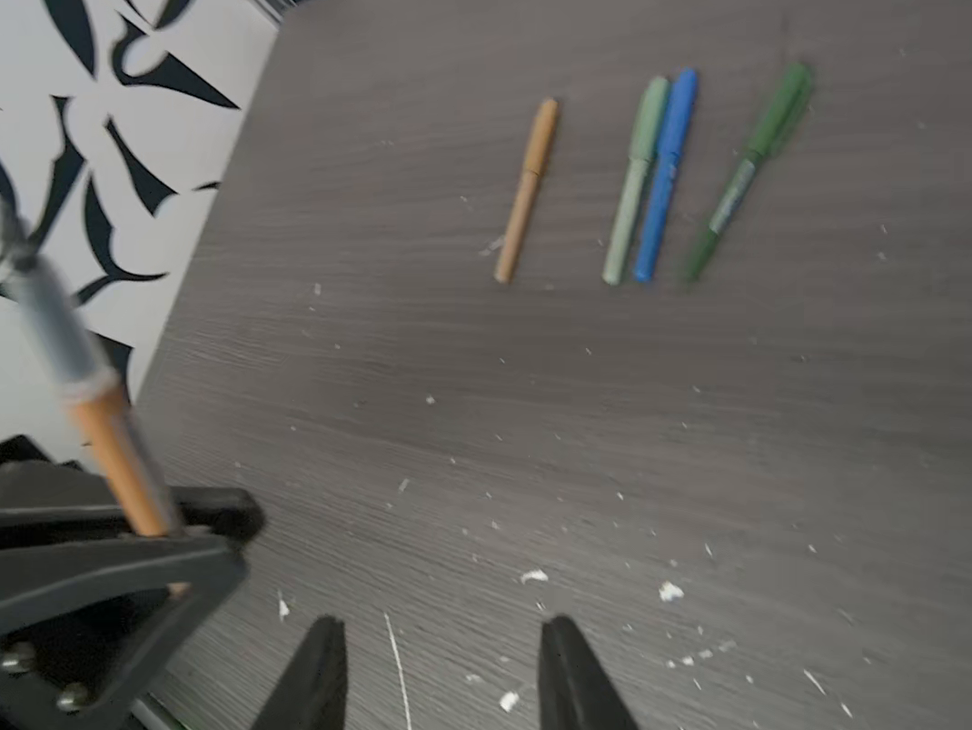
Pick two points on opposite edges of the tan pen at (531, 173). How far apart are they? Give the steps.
Real size ≈ 13.9 cm
Endpoints: (502, 283), (551, 99)
Apparent size = sqrt((551 - 502)^2 + (283 - 99)^2) = 190 px
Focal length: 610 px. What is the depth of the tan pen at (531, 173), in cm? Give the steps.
Distance = focal length * real size / apparent size = 610 * 13.9 / 190 = 44.6 cm
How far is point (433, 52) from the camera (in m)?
0.593
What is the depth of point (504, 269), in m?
0.435
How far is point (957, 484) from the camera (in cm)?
25.7
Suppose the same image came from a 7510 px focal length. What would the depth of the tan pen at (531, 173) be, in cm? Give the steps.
Distance = focal length * real size / apparent size = 7510 * 13.9 / 190 = 549.4 cm
